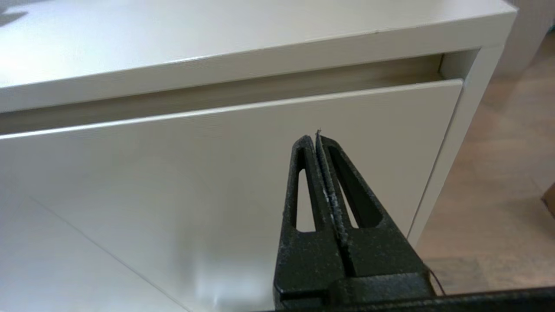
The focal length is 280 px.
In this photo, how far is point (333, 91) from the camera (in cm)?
24.2

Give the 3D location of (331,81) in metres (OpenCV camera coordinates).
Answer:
(0.044, -0.065, 0.239)

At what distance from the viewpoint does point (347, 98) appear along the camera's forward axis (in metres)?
0.23

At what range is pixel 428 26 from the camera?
0.21 m

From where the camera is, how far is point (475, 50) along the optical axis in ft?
0.73

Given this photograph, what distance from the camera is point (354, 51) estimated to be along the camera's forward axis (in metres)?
0.22

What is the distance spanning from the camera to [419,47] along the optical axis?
219 millimetres

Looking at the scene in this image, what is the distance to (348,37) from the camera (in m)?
0.21

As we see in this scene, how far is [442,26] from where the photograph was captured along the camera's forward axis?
207mm

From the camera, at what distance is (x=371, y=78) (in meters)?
0.24

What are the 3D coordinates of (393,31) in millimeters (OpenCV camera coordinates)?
(85, -95, 208)

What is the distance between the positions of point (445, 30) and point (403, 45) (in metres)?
0.03

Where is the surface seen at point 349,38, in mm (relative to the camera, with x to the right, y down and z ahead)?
(52, -90, 209)

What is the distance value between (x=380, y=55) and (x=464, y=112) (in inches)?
4.10
